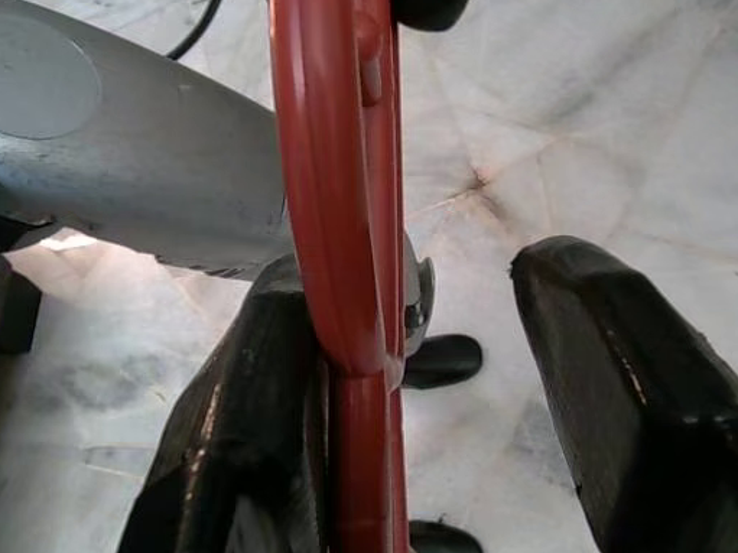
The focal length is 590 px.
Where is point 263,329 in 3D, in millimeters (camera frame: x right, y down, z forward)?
(-12, 6, 69)

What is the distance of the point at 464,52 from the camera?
3.233ft

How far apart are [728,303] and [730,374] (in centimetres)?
79.0

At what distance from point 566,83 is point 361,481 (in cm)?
95.6

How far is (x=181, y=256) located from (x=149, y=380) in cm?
73.2

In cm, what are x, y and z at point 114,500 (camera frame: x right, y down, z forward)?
(-38.7, 34.2, 89.1)

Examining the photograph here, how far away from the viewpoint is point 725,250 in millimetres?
757

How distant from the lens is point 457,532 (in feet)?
2.294

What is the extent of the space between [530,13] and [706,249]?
1.630ft

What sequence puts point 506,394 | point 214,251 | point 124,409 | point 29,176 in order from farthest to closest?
point 124,409
point 506,394
point 214,251
point 29,176

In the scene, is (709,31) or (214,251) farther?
(709,31)

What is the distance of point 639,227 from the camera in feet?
2.613

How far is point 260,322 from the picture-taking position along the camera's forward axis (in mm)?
70

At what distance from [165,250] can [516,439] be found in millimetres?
578

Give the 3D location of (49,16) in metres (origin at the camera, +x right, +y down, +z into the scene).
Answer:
(-0.125, -0.102, 0.237)

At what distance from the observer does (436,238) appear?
86.7 centimetres

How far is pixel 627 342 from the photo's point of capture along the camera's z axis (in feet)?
0.211

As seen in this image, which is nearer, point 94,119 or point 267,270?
point 267,270

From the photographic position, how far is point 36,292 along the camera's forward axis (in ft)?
3.514

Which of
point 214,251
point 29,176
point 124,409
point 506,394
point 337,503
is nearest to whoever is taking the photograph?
point 337,503

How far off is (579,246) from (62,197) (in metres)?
0.218

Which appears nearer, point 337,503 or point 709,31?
point 337,503

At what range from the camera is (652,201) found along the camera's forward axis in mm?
807
